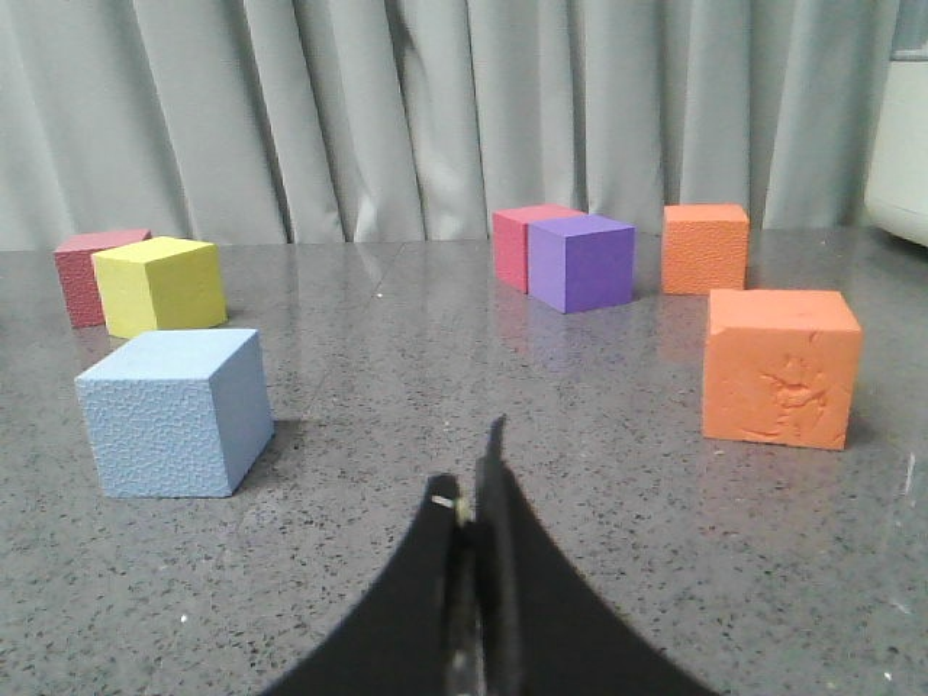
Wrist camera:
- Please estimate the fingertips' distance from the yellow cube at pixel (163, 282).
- 437 millimeters
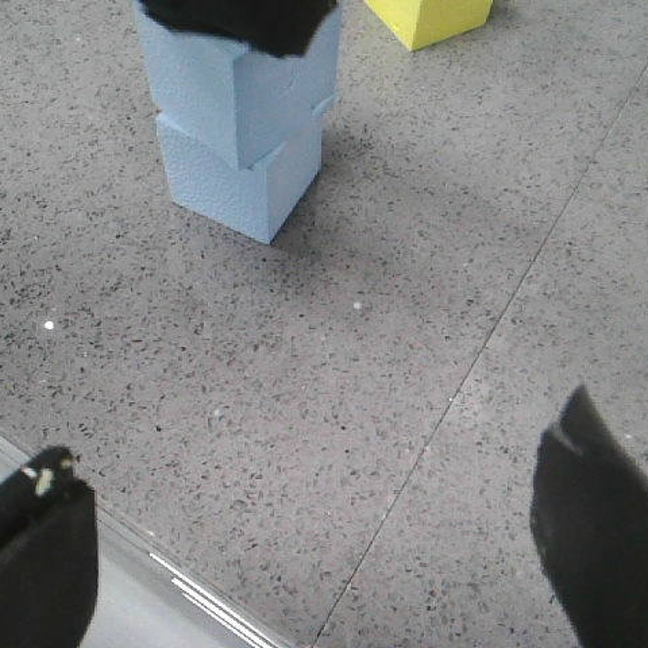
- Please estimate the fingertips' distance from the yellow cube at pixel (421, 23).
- 364 millimeters
